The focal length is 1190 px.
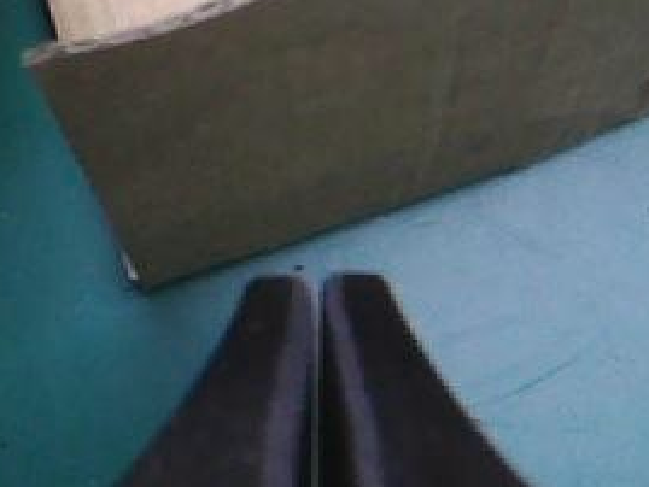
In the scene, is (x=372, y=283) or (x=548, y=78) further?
(x=548, y=78)

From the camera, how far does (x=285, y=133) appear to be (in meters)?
0.161

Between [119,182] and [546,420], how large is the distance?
0.097 meters

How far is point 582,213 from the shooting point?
22.3 centimetres

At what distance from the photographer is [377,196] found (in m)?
0.207

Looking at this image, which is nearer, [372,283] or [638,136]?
[372,283]

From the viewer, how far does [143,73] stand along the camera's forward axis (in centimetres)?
12.8

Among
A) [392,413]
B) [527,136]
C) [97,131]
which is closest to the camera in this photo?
[392,413]

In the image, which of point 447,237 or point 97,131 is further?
point 447,237

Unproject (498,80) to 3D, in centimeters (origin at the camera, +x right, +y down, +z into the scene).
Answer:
(2.5, -2.4, 17.2)

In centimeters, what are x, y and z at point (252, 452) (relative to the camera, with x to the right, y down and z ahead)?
(-0.5, 1.4, 8.7)

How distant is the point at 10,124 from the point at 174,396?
0.191ft

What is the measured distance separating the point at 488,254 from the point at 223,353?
0.126 m

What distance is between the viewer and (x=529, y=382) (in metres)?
0.218

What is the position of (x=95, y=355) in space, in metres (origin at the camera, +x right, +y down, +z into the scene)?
(-0.040, 0.019, 0.215)

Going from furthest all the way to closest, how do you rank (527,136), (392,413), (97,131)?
(527,136)
(97,131)
(392,413)

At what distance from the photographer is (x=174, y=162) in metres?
0.157

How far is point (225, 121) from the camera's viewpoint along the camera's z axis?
14.9cm

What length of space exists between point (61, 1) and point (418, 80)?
0.092 meters

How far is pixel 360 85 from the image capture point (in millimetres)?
154

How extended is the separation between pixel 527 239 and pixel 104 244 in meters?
0.077

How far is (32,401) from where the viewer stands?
0.702 feet

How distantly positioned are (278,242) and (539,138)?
0.049 m
